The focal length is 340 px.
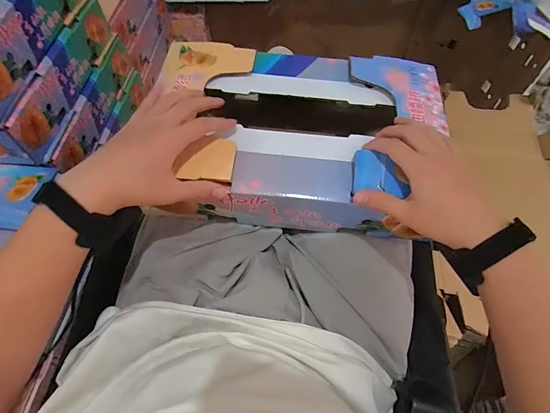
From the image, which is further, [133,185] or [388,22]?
[388,22]

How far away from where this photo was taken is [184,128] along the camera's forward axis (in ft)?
1.264

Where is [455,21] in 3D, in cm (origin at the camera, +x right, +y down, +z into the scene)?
(76.7, -78.4, 145.0)

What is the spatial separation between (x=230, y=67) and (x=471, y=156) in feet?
2.726

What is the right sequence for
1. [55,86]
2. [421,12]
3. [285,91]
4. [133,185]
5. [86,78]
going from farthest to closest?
[421,12], [86,78], [55,86], [285,91], [133,185]

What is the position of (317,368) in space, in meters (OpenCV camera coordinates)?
(0.044, 0.168, 0.354)

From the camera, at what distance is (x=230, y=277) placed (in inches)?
16.65

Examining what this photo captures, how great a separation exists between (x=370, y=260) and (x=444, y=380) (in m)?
0.163

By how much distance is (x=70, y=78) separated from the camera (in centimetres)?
69.6

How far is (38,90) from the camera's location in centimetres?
61.4

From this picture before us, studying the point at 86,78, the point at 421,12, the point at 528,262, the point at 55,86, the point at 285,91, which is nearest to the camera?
the point at 285,91

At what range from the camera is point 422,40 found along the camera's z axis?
1553 mm

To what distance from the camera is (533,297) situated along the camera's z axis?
825 millimetres

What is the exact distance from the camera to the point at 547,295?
803 millimetres

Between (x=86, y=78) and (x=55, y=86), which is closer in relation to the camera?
(x=55, y=86)

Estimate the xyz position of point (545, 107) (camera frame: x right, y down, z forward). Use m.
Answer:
(1.197, -0.436, 1.514)

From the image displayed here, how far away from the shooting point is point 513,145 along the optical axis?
1.006 meters

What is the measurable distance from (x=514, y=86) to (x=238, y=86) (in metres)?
1.206

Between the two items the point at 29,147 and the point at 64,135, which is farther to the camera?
the point at 64,135

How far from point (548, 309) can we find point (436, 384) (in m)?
0.582

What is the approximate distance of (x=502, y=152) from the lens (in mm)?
1004

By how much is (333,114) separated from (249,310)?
0.363m

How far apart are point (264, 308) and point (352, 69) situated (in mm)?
362
